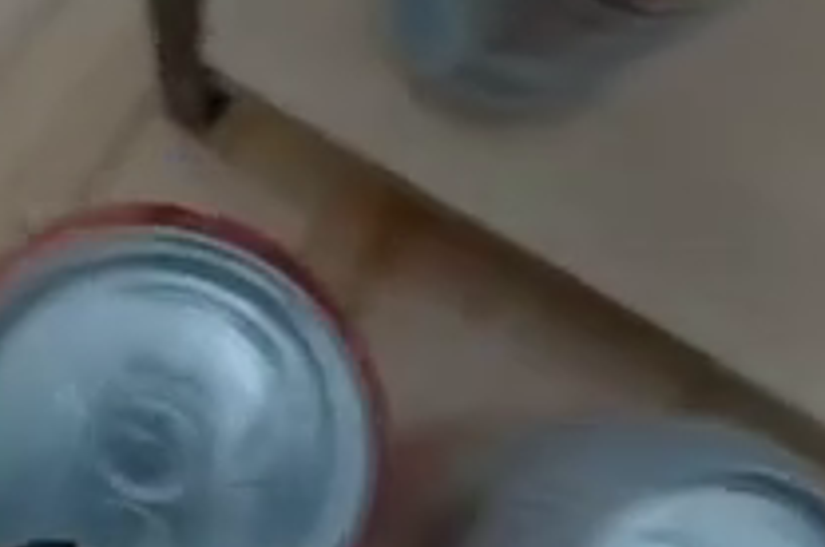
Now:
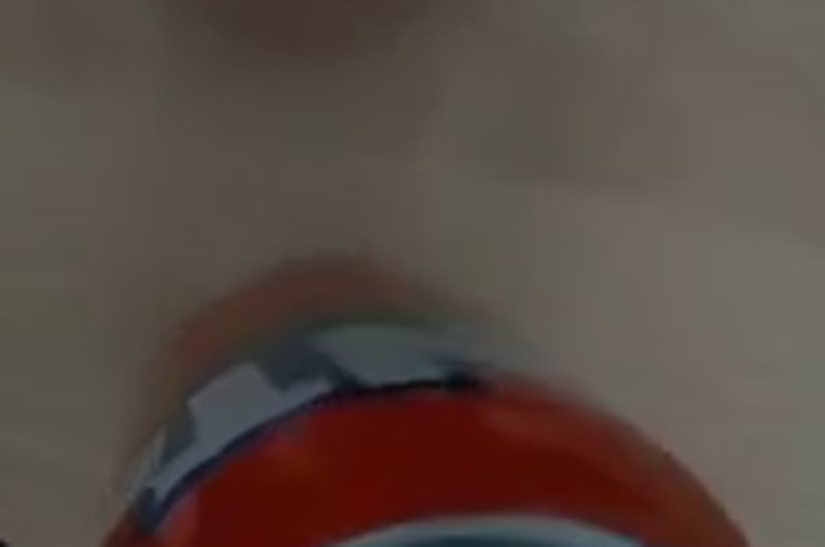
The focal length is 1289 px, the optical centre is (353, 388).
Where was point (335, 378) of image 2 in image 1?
moved
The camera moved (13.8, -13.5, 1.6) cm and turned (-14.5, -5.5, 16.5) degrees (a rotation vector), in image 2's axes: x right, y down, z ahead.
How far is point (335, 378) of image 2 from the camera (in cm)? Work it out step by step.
Same point in image 1: it moved, so can't triangulate
Depth by eye ~ 11.3 cm
